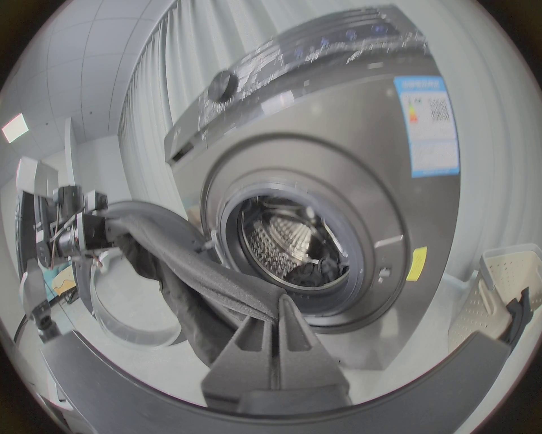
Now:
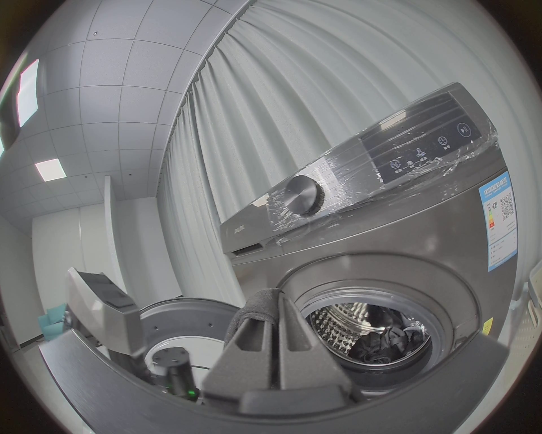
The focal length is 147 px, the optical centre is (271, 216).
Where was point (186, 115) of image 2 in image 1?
[156, 42]
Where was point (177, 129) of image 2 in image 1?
[144, 57]
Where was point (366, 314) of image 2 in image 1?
[306, 247]
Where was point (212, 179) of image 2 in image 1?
[173, 106]
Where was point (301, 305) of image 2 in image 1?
[222, 204]
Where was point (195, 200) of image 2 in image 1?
[155, 131]
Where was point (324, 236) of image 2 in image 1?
[236, 122]
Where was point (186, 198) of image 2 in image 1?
[147, 130]
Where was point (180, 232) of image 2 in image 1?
[141, 168]
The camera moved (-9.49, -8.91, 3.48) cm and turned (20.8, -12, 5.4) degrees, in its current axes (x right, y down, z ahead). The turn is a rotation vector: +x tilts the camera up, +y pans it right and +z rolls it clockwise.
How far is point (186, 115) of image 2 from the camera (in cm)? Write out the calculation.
Match in image 1: (156, 42)
Lens distortion: too large to triangulate
Depth ~ 153.6 cm
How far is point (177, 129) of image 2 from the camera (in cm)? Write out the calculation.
Match in image 1: (144, 57)
Lens distortion: too large to triangulate
Depth ~ 185.6 cm
